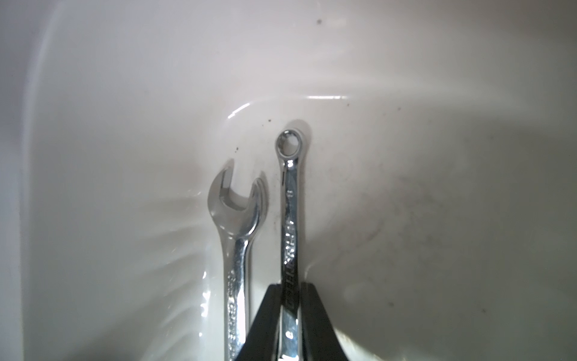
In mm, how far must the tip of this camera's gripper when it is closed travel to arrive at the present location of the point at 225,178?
61

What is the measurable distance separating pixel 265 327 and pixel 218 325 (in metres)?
0.065

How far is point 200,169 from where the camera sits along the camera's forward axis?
101 mm

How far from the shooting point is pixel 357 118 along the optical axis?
0.078 meters

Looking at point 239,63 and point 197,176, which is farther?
point 197,176

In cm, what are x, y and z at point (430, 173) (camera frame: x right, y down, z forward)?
(5.1, -0.2, 7.2)

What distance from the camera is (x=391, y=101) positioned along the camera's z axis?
0.073 metres

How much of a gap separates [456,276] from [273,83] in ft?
0.319

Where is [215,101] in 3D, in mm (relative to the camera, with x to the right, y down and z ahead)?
(-32, -32, 90)

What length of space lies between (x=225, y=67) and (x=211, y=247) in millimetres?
83

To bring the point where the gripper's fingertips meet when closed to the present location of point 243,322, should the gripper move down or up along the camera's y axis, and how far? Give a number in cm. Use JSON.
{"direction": "down", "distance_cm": 2.0}

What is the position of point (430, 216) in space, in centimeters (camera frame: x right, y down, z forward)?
(5.3, 1.3, 7.4)

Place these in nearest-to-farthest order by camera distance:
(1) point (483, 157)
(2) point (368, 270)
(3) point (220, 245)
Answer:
(1) point (483, 157) → (2) point (368, 270) → (3) point (220, 245)

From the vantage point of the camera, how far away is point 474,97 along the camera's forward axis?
0.207ft

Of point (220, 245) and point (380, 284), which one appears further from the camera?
point (220, 245)

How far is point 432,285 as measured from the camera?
76mm

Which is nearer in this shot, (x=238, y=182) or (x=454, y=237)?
(x=454, y=237)

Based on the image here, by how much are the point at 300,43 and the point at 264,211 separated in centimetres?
6.8

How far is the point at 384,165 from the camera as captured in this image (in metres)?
0.078

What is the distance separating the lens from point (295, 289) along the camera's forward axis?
0.094 metres

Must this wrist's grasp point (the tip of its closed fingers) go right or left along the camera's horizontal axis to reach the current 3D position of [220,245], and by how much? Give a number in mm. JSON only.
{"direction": "left", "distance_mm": 36}

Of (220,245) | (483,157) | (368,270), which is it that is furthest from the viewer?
(220,245)

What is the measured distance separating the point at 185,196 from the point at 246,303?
6.1cm

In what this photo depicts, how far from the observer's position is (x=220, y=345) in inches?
4.49

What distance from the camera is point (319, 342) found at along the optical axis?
62 mm

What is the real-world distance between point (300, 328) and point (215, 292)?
2.04 inches

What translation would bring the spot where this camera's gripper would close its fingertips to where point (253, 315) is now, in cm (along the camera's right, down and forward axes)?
(-1.8, 1.5, 1.0)
